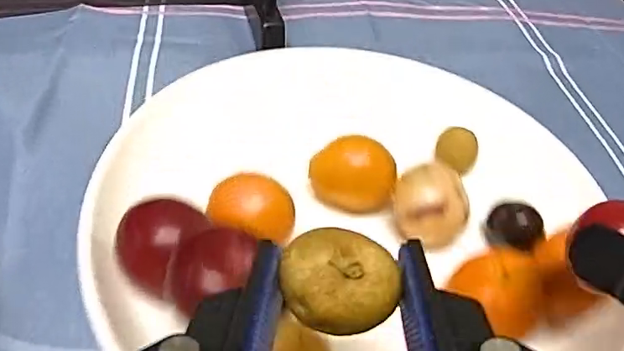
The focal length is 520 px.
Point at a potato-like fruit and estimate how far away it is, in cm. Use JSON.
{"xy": [339, 280], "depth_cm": 10.9}
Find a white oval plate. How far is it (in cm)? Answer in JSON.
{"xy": [264, 109], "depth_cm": 28.5}
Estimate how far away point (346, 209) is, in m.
0.252
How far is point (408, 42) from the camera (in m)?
0.381
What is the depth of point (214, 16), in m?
0.388
